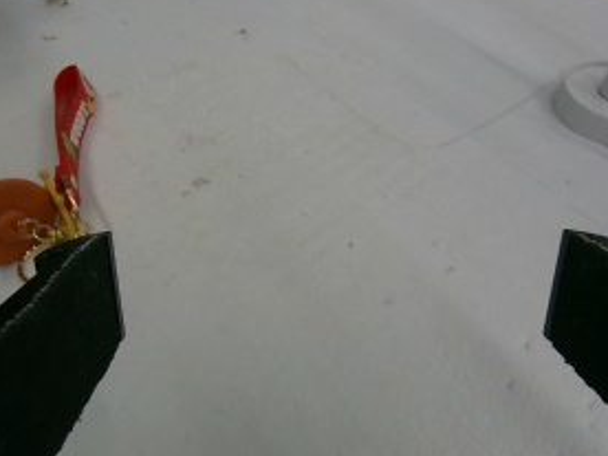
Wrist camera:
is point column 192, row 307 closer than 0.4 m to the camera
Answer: yes
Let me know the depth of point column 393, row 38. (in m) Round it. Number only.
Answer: 0.33
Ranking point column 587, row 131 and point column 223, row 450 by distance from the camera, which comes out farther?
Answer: point column 587, row 131
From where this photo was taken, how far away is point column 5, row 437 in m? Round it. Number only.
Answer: 0.06
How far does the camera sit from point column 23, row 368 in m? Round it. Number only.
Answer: 0.06
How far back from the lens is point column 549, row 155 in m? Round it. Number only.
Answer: 0.25
